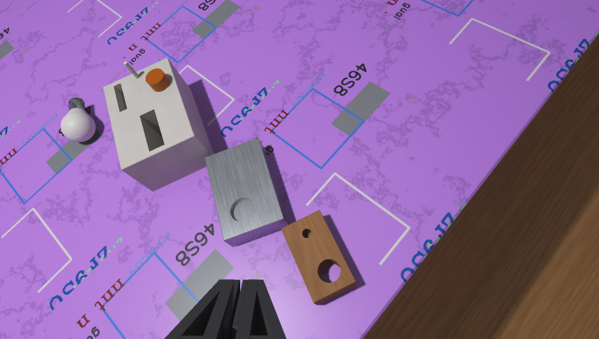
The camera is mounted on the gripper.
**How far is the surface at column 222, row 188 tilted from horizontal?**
about 0 deg

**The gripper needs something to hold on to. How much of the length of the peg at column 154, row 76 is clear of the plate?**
about 0.012 m

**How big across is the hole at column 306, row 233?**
about 0.008 m

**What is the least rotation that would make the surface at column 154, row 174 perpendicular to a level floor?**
about 0 deg

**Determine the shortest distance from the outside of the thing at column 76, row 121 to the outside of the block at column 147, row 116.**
about 0.040 m

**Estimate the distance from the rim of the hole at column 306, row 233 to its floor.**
about 0.011 m

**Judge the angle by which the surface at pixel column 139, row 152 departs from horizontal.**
about 0 deg

